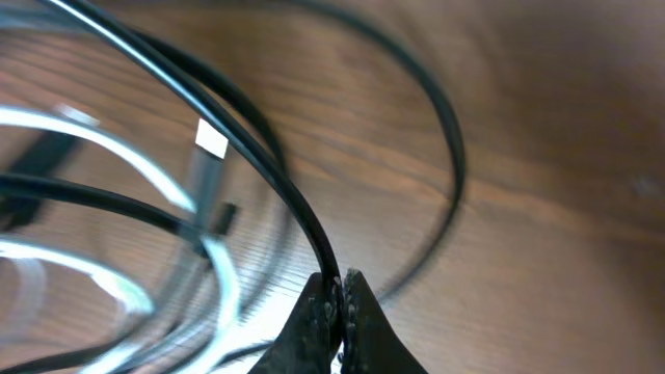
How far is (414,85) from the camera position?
0.259 metres

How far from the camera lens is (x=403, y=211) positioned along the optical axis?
0.252m

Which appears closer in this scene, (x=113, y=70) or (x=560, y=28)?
(x=560, y=28)

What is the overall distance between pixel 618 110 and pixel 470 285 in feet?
0.541

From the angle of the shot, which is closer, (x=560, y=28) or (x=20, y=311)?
(x=560, y=28)

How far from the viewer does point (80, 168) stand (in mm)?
287

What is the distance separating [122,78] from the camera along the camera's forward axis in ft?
0.948

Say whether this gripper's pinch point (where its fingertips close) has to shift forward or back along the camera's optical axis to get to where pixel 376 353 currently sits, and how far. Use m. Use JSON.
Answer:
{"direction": "back", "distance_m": 0.039}

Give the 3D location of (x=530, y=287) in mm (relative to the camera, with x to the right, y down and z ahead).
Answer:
(143, 72, 237)

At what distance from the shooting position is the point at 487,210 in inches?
9.65

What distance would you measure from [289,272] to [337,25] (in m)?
0.199

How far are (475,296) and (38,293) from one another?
35.4cm

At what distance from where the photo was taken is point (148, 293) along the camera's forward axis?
0.890 feet

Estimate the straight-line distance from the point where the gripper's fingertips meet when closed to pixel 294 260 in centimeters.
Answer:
16.8

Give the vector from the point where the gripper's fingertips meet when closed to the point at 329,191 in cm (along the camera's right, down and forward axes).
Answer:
(0.1, -3.0, 16.5)

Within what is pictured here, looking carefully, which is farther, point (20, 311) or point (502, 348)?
point (20, 311)

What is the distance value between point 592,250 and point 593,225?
0.057 ft

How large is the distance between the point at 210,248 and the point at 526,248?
237 millimetres

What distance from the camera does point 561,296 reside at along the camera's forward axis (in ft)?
0.769

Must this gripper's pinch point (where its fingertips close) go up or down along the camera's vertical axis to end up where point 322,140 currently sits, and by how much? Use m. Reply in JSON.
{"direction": "up", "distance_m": 0.070}

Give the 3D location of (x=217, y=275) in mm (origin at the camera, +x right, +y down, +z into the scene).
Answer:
(-88, 71, 265)

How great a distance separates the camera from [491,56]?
0.832ft

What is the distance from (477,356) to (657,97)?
0.225 meters

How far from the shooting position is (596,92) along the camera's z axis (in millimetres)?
243

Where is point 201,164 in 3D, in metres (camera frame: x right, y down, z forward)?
(-0.104, -0.017, 0.274)
